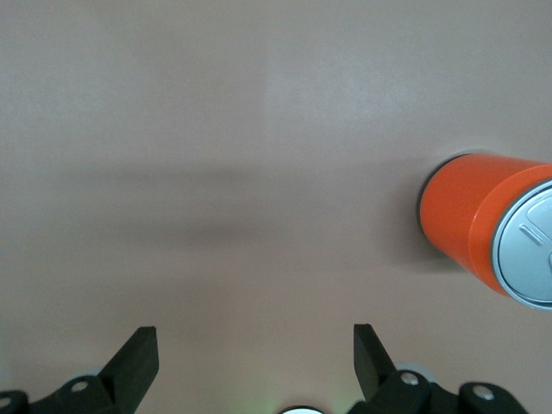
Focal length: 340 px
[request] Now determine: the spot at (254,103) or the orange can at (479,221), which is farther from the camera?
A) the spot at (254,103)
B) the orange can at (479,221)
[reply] A)
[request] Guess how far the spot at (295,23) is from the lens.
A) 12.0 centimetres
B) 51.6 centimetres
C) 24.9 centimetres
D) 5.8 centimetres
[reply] B)
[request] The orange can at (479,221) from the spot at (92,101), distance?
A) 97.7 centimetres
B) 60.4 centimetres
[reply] B)
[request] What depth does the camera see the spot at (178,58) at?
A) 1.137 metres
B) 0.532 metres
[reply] B)
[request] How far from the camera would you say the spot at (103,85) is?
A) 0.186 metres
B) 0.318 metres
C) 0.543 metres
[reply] C)
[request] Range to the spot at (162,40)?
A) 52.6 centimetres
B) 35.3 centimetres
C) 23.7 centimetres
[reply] A)
